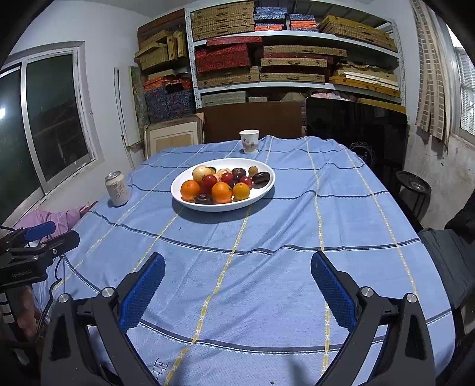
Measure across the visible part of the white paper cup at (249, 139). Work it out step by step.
True size ≈ 9.1 cm
Opposite edges: (249, 129), (249, 153)
Apparent size = 153 − 129 = 24 px
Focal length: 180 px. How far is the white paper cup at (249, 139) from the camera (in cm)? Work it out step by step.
Depth = focal length × true size ÷ apparent size = 180 × 9.1 ÷ 24 = 68.2 cm
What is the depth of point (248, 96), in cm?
138.0
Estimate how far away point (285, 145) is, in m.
0.723
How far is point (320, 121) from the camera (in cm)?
120.8
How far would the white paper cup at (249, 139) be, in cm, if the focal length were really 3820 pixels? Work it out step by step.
Depth = focal length × true size ÷ apparent size = 3820 × 9.1 ÷ 24 = 1448.4 cm
